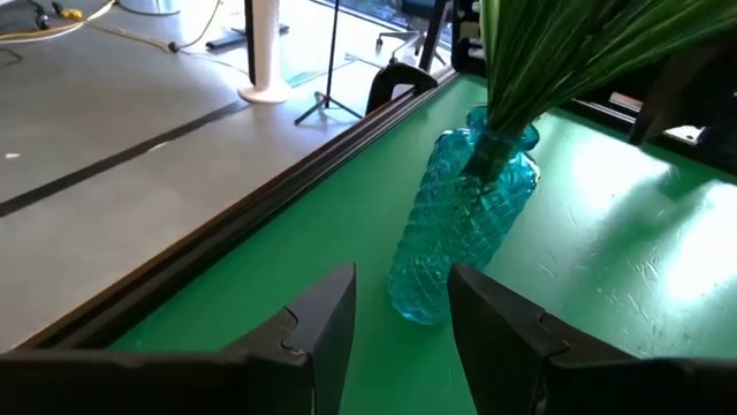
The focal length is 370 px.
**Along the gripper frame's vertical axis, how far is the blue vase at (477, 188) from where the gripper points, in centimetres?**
0.9 cm up

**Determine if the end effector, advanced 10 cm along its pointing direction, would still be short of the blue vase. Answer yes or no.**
No

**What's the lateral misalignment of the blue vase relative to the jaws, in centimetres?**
3.6 cm to the right

